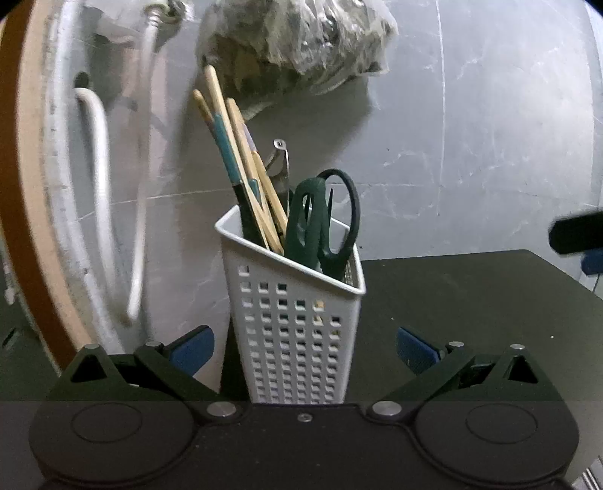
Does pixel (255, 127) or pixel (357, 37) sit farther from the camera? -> pixel (255, 127)
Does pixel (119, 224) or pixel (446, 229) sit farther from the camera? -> pixel (446, 229)
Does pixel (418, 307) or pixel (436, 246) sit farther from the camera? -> pixel (436, 246)
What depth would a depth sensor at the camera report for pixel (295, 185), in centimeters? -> approximately 44.7 cm
